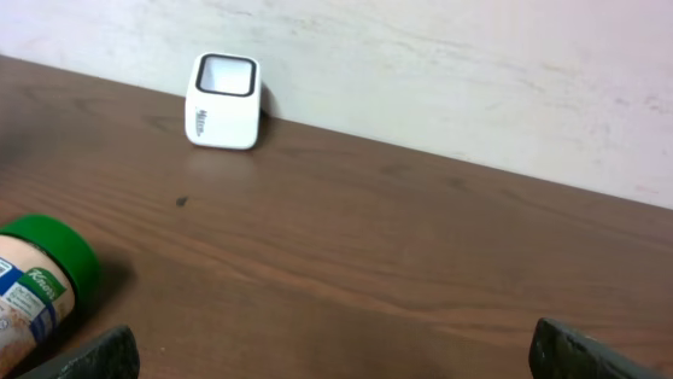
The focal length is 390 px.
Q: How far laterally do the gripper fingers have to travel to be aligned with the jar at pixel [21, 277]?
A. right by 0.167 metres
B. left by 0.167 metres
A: B
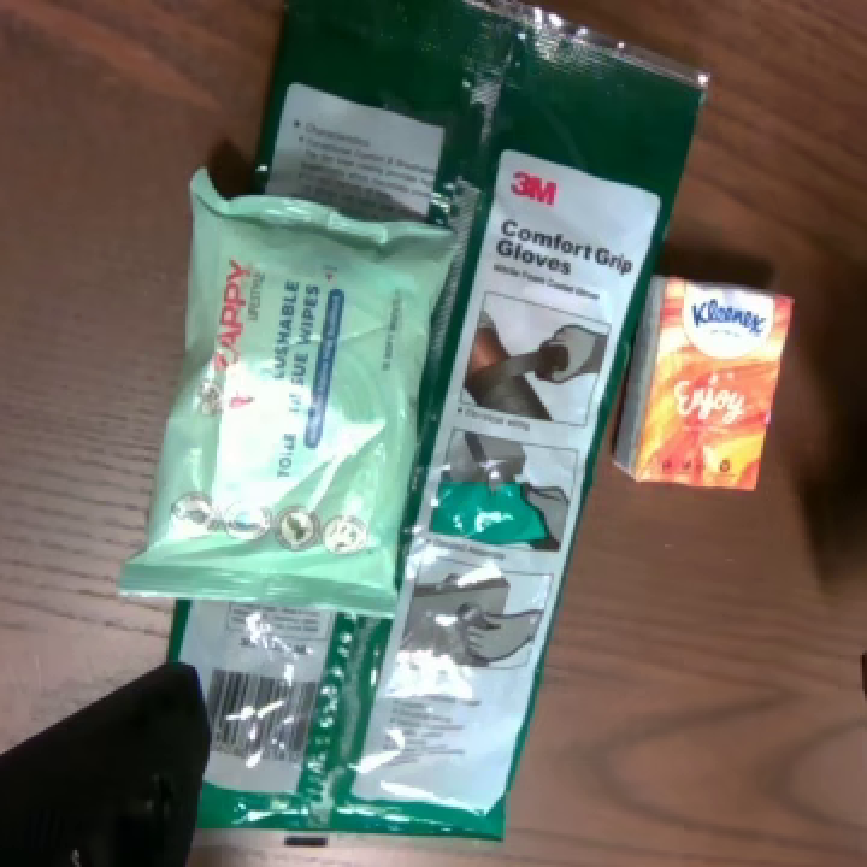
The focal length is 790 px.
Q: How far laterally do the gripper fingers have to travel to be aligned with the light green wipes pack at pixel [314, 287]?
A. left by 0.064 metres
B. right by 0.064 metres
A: A
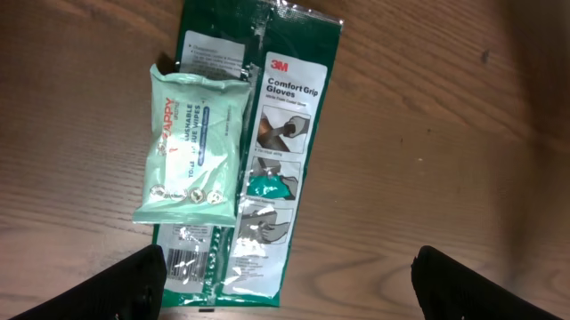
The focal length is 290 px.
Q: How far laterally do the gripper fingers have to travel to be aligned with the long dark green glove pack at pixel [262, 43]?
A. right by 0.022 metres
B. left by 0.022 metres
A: B
